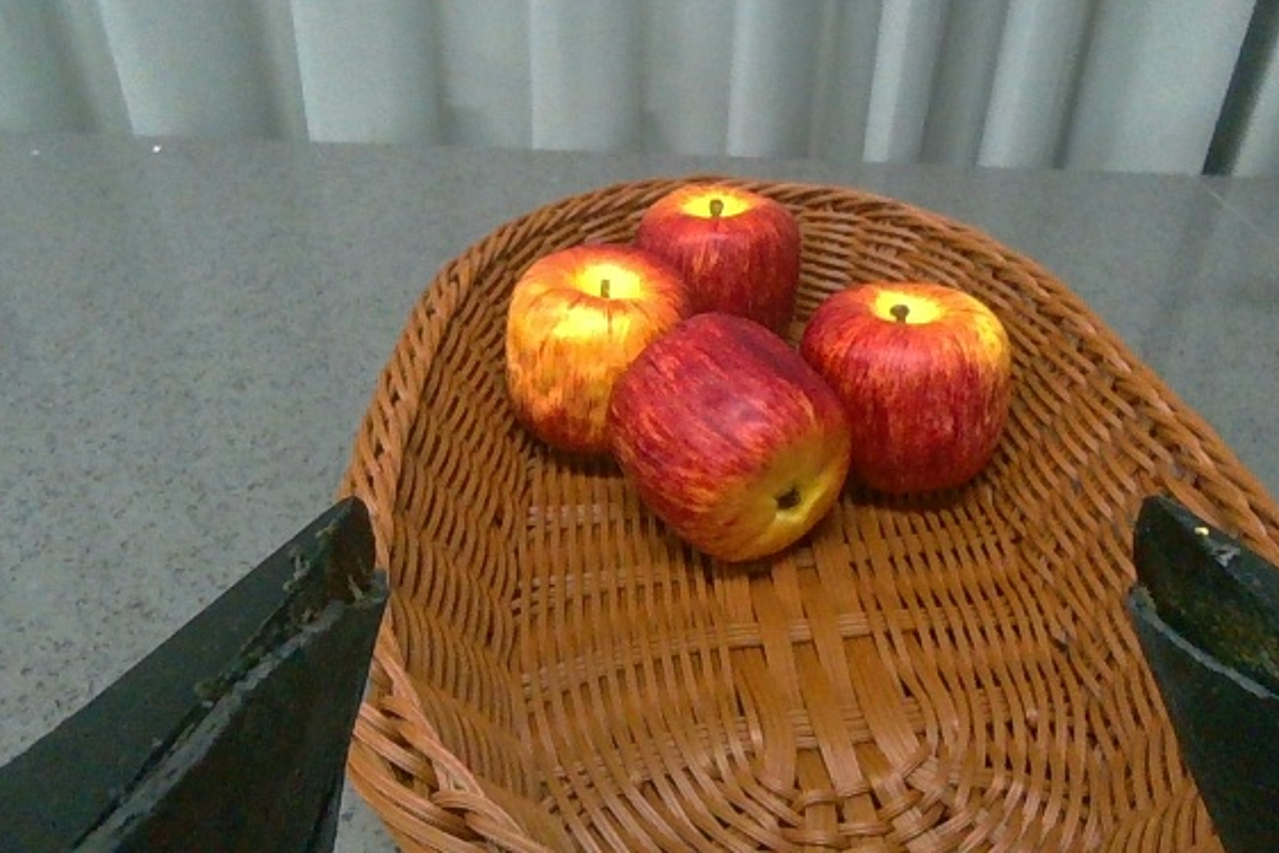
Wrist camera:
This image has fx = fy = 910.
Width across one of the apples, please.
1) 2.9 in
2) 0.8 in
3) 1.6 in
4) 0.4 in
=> 1
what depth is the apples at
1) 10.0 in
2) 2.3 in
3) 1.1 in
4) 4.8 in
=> 1
